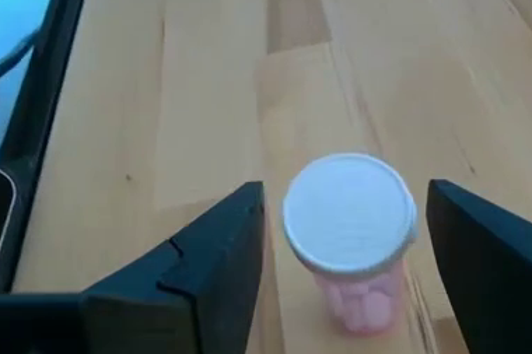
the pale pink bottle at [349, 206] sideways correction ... 3 millimetres to the left
